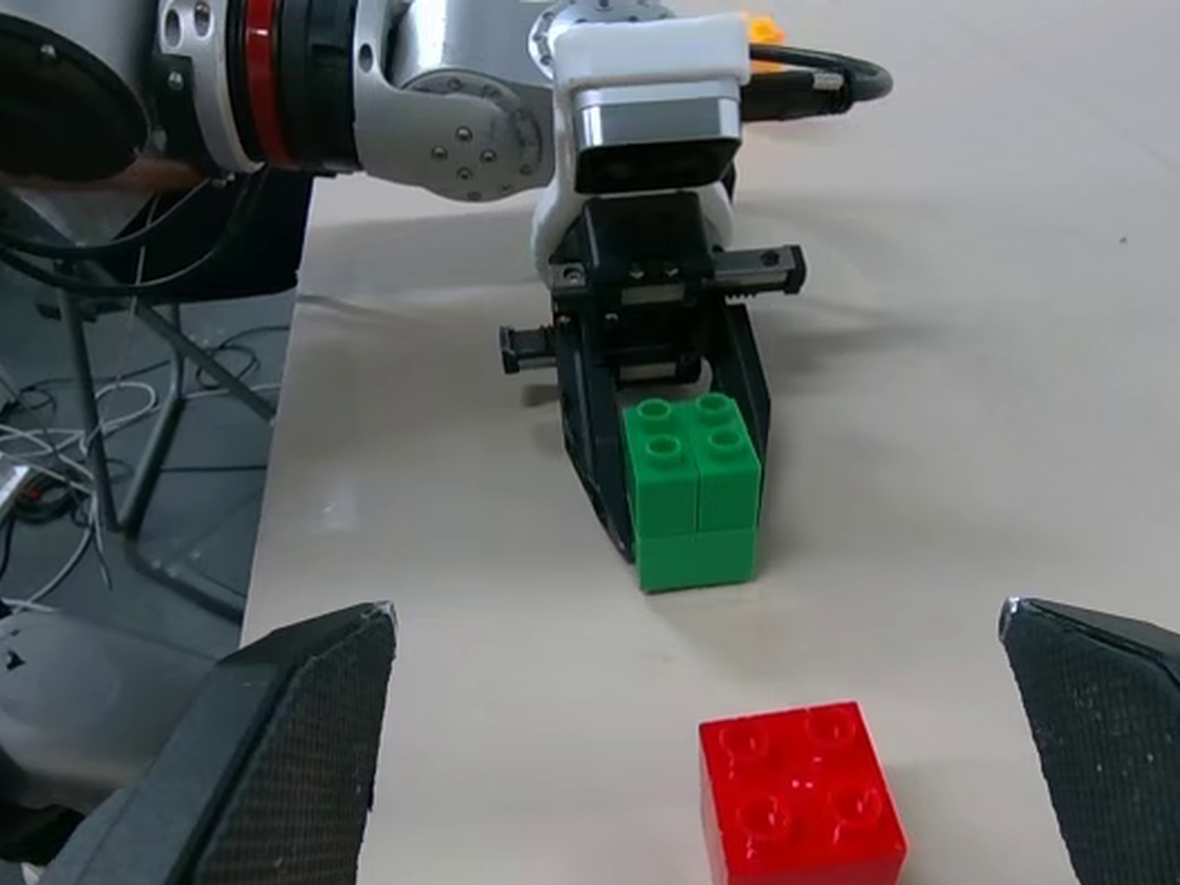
- So how long's the green cube at (663,480)? Round it.
- 0.04 m
- For this image, determine the depth of the green cube at (663,480). Round it.
- 0.21 m
